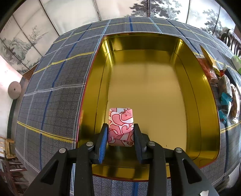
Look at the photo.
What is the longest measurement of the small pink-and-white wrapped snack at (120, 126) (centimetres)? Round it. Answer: 5
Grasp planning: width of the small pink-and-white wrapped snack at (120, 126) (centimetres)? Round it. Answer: 3
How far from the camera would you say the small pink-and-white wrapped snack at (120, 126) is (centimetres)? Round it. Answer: 11
